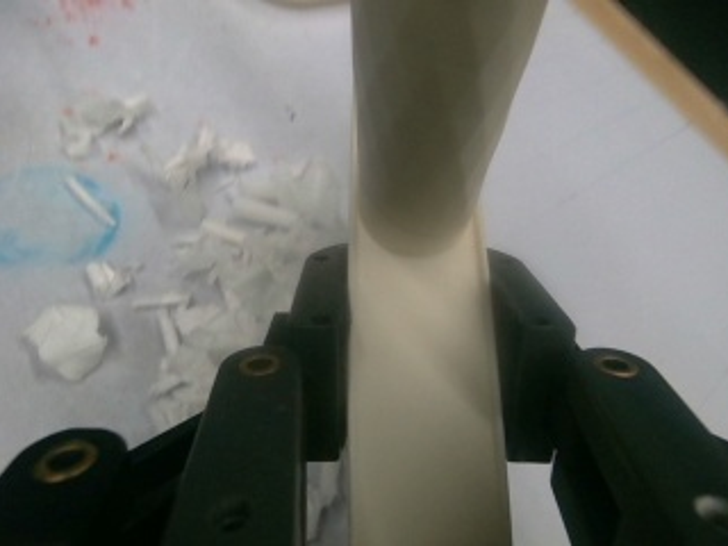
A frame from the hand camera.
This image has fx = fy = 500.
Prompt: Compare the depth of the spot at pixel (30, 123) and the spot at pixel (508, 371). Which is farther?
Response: spot at pixel (30, 123)

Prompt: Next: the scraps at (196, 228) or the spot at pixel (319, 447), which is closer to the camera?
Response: spot at pixel (319, 447)

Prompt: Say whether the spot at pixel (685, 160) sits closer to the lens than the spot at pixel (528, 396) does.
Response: No.

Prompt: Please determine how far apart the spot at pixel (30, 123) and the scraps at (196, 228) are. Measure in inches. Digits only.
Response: 3

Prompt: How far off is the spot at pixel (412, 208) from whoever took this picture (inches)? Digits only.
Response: 4

